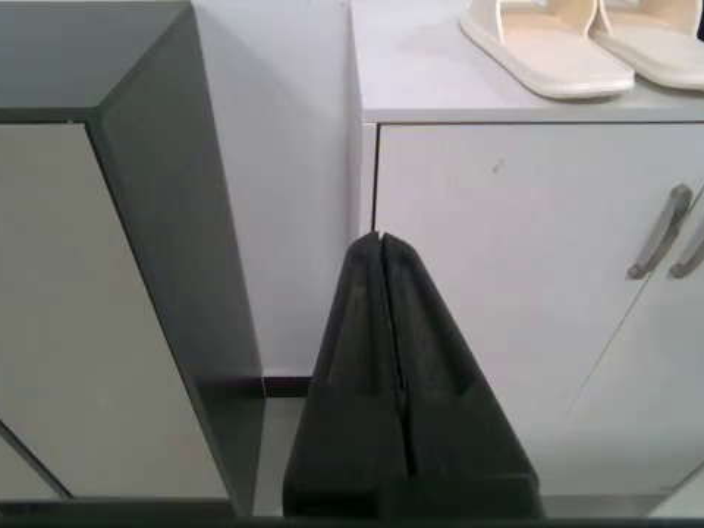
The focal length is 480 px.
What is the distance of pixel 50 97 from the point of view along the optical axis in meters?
0.373

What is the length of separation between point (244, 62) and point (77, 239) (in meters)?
0.326

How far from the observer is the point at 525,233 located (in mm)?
439

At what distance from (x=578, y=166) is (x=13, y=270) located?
52.2 cm

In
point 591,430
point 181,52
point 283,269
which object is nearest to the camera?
point 181,52

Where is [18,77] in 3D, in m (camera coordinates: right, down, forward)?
(-0.285, -0.159, 0.401)

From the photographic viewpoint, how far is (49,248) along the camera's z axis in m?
0.437

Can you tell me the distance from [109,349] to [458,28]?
508 millimetres

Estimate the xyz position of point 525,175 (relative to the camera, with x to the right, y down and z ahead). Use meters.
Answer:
(0.144, -0.073, 0.400)

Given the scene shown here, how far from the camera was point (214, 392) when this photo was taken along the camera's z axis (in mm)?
684

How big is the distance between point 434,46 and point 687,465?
0.755 meters

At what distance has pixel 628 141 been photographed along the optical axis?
15.03 inches

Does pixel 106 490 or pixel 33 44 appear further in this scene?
pixel 106 490

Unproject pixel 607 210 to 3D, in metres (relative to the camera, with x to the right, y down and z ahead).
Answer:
(0.225, -0.047, 0.425)

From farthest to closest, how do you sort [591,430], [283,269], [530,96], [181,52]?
[283,269], [591,430], [181,52], [530,96]

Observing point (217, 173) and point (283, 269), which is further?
point (283, 269)

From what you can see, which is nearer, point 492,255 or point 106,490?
point 492,255

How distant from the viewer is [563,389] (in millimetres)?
607

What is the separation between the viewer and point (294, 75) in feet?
2.081

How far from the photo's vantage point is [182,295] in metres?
0.550

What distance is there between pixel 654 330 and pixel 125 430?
2.212 feet

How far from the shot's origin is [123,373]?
56.1 cm

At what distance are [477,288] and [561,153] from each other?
0.503 ft
